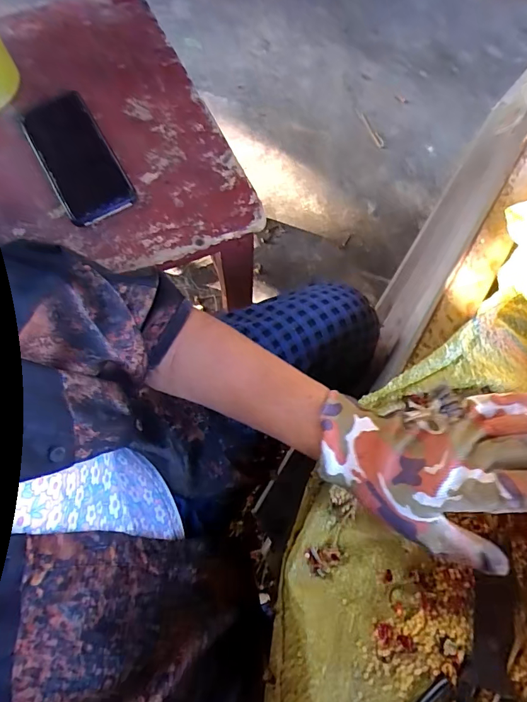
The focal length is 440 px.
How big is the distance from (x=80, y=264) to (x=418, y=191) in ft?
3.423

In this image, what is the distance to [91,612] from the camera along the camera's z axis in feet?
0.848

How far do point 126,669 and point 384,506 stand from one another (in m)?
0.182

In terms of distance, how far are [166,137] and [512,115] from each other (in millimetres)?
677

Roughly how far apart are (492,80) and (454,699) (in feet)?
5.329

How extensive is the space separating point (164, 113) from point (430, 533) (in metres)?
0.530

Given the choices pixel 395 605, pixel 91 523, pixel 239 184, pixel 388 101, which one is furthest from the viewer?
pixel 388 101

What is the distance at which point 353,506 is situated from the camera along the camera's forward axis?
0.357 metres

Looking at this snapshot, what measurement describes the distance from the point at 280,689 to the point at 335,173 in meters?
1.131

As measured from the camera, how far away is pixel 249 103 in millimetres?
1253

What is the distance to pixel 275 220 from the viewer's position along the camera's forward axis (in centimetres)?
109.6

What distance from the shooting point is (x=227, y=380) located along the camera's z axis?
0.333 meters

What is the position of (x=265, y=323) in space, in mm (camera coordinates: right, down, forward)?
(2, -29, 459)

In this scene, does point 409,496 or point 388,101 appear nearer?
point 409,496

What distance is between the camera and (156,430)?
0.417 m

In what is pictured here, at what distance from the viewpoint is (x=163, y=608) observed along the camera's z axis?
1.048 ft

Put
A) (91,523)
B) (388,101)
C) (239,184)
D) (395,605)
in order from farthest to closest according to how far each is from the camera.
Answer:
(388,101) → (239,184) → (395,605) → (91,523)

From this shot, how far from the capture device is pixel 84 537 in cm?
28.3

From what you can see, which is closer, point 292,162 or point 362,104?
point 292,162

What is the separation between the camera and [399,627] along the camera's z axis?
0.323m

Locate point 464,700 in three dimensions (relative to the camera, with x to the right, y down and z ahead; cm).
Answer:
(14.4, 24.9, 31.2)

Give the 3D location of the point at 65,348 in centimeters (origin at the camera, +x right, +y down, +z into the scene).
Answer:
(-12.7, -0.1, 28.1)
